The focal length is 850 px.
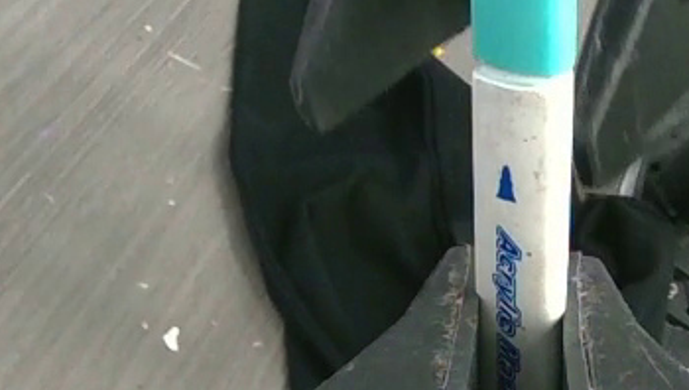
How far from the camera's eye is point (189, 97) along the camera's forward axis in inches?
18.14

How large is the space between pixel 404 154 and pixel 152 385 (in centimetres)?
17.7

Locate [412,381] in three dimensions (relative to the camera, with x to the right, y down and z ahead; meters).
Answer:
(0.007, 0.019, 0.089)

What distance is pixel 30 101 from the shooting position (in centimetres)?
42.8

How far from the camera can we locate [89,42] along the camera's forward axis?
0.456 meters

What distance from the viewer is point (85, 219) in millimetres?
408

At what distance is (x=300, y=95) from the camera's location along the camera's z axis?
0.171 metres

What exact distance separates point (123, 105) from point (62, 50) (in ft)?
0.127

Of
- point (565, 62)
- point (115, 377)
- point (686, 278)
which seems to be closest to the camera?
point (565, 62)

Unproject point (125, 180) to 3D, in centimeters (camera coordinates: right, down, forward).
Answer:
(-9.9, -0.7, 42.6)

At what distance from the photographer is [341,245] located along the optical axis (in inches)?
17.04

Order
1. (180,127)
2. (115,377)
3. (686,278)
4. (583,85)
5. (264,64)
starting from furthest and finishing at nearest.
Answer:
(686,278)
(264,64)
(180,127)
(115,377)
(583,85)

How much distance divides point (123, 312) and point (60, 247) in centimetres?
3.9

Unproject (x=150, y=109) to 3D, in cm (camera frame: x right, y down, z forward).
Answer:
(-9.2, -4.3, 44.9)

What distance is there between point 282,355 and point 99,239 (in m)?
0.096

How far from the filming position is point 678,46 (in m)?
0.131

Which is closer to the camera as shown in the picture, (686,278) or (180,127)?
(180,127)

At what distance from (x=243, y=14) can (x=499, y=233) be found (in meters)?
0.413

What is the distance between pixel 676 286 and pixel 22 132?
0.366 m

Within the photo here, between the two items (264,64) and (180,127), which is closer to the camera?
(180,127)

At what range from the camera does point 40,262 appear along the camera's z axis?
1.288 feet

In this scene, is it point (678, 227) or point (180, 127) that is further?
point (678, 227)

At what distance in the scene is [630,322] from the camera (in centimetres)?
10.3
